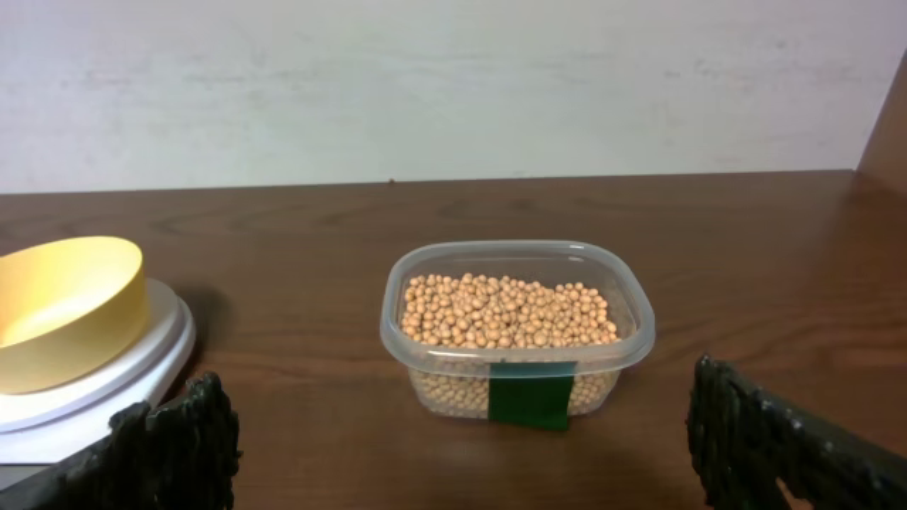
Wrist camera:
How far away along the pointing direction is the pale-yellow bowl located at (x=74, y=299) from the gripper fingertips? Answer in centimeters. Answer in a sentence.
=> The pale-yellow bowl located at (x=74, y=299) is 21.2 centimetres ahead.
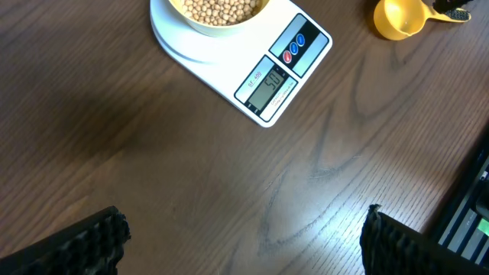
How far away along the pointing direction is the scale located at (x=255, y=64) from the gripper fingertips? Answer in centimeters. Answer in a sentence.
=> The scale located at (x=255, y=64) is 24.5 centimetres ahead.
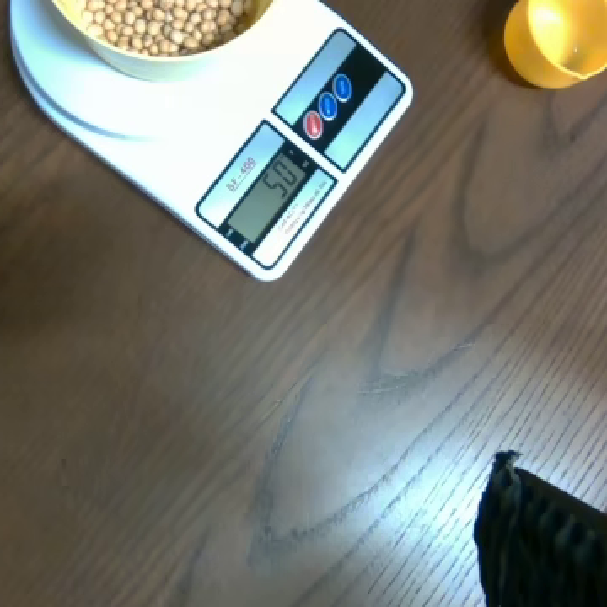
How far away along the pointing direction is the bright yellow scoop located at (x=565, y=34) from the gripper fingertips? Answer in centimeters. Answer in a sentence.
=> The bright yellow scoop located at (x=565, y=34) is 30.7 centimetres ahead.
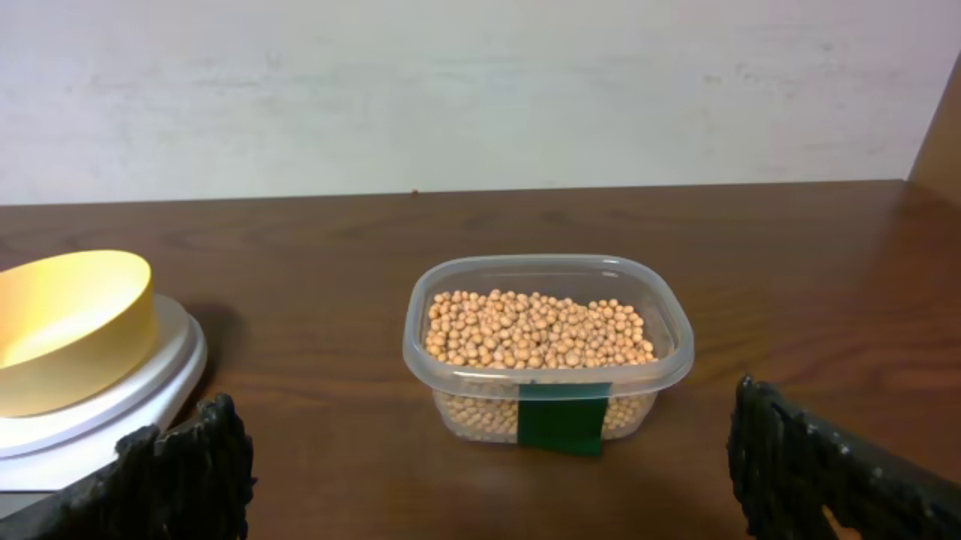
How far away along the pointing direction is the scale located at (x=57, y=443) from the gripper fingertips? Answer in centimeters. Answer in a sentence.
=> The scale located at (x=57, y=443) is 13.1 centimetres ahead.
